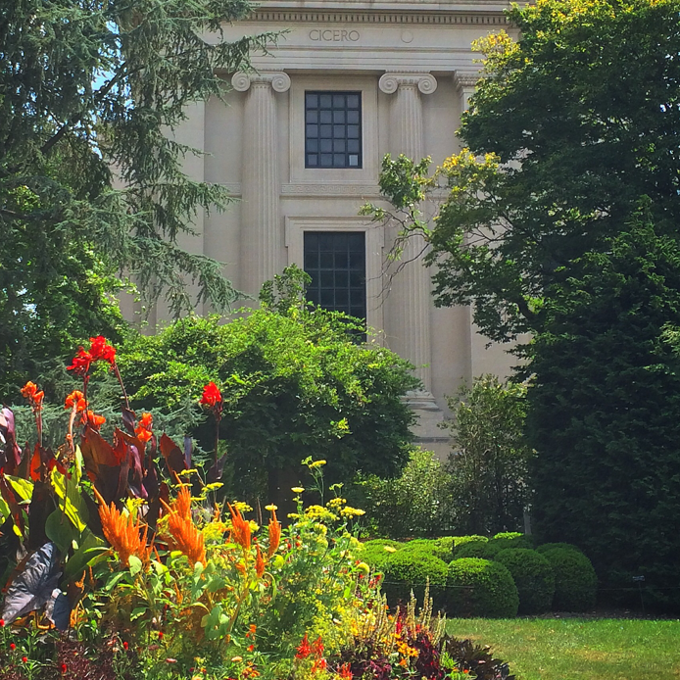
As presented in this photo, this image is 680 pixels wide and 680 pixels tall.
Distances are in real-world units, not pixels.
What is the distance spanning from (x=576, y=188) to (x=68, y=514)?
1812 cm

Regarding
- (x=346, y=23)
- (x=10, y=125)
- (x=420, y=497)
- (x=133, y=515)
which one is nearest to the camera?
(x=133, y=515)

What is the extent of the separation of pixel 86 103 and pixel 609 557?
1186 centimetres

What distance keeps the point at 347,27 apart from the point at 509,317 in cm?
1632

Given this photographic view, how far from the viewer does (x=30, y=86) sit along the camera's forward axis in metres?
17.5

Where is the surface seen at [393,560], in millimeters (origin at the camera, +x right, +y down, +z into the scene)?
(797, 3299, 16920)

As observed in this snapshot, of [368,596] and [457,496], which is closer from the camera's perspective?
[368,596]

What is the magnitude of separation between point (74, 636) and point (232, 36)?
34.5 meters

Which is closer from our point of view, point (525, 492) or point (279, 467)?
point (279, 467)

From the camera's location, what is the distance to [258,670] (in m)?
6.36

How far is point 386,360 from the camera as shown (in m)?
24.4

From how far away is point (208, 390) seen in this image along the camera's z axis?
719 cm

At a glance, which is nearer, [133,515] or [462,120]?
[133,515]

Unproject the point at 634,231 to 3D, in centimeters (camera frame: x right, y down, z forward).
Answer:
(552, -203, 2099)

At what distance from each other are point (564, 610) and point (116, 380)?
8211mm

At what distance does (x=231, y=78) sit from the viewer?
128ft

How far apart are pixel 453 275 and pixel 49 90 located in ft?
42.7

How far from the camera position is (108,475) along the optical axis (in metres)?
6.98

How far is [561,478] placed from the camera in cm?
2068

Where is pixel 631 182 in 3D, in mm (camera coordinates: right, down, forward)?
(6228, -3363, 23863)

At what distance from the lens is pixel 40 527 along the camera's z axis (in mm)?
6906

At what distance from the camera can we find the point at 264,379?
71.4 ft

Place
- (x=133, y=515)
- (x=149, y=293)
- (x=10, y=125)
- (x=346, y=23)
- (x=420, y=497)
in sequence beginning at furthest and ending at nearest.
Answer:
(x=346, y=23), (x=420, y=497), (x=149, y=293), (x=10, y=125), (x=133, y=515)
